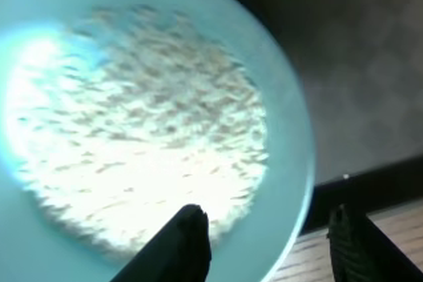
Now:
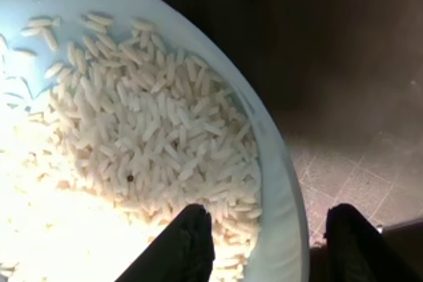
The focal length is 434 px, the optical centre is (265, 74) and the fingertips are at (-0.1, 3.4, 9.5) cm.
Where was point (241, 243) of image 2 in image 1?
[252, 178]
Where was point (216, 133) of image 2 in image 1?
[234, 99]
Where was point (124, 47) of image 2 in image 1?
[165, 33]
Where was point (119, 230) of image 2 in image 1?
[162, 170]
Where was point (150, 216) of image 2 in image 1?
[188, 156]
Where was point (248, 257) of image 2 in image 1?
[256, 189]
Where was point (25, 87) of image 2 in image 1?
[82, 62]
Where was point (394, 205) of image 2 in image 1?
[357, 158]
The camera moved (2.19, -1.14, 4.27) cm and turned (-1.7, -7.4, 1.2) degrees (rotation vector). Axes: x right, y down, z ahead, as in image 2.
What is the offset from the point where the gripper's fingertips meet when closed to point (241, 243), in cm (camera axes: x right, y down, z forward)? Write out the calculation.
Same point in image 1: (252, 178)
Lens distortion: small
Without the rotation = (252, 178) rotated by (1.7, 7.4, -1.2) degrees = (310, 165)
Disparity in y = 165 - 243 = -78 px
Pixels from centre = 165 - 74 = 91 px
Depth = (focal length * move down - pixels from centre * move ahead) / disparity = (434 * (-1.14) - 91 * 4.27) / (-78) = (-494.76 - 388.57) / (-78) = -883.33 / (-78) = 11.3 cm
Right of the camera = (x - centre x) * depth / focal length = (241 - 265) * 11.3 / 434 = -0.6 cm
Down from the camera = (y - centre y) * depth / focal length = (243 - 74) * 11.3 / 434 = 4.4 cm
From the fingertips = (right, down, depth) - fingertips = (-0.6, 4.4, 11.3) - (-0.1, 3.4, 9.5) = (-0.5, 1.0, 1.8) cm
Between the fingers? maybe
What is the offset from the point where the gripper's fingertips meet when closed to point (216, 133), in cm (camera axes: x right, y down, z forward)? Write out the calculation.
Same point in image 1: (234, 99)
Lens distortion: small
Without the rotation = (234, 99) rotated by (1.7, 7.4, -1.2) degrees = (291, 86)
Disparity in x = 291 - 216 = 75 px
Pixels from centre = 291 - 265 = 26 px
Depth = (focal length * move right - pixels from centre * move ahead) / disparity = (434 * 2.19 - 26 * 4.27) / 75 = (950.46 - 111.02) / 75 = 839.44 / 75 = 11.2 cm
Right of the camera = (x - centre x) * depth / focal length = (216 - 265) * 11.2 / 434 = -1.3 cm
Down from the camera = (y - centre y) * depth / focal length = (133 - 74) * 11.2 / 434 = 1.5 cm
From the fingertips = (right, down, depth) - fingertips = (-1.3, 1.5, 11.2) - (-0.1, 3.4, 9.5) = (-1.2, -1.9, 1.7) cm
Between the fingers? no
